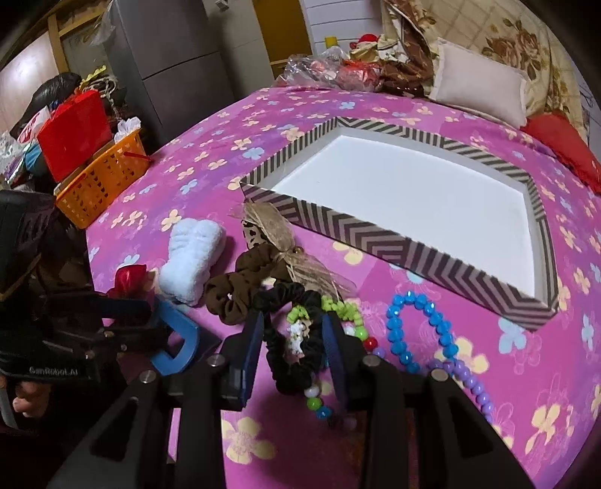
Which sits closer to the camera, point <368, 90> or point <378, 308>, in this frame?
point <378, 308>
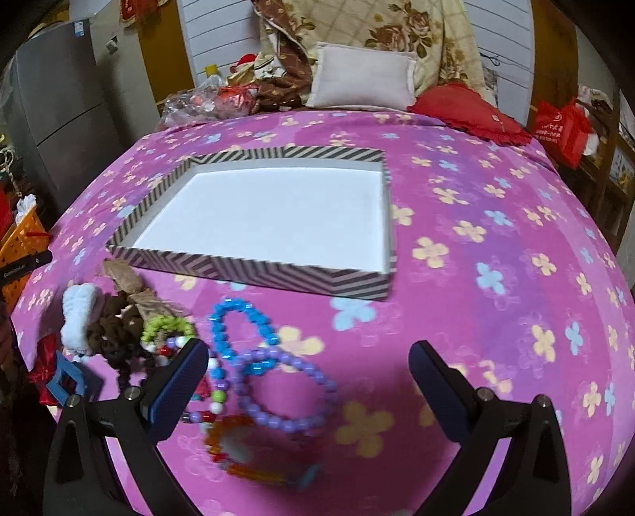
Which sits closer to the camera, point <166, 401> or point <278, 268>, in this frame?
point <166, 401>
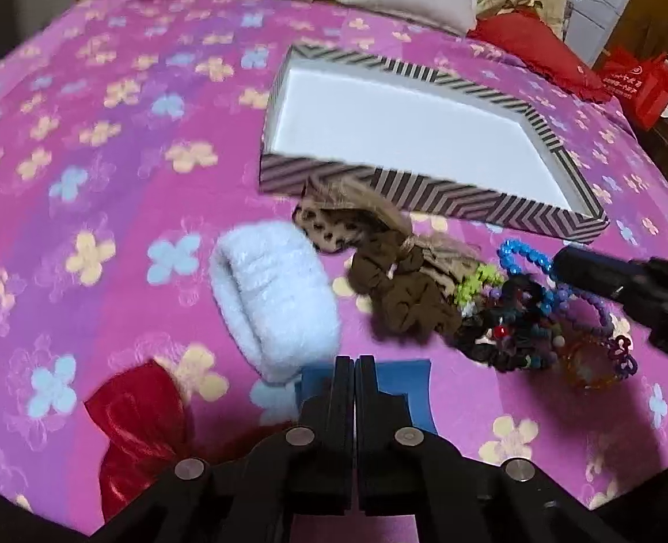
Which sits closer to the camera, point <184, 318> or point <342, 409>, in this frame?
point <342, 409>
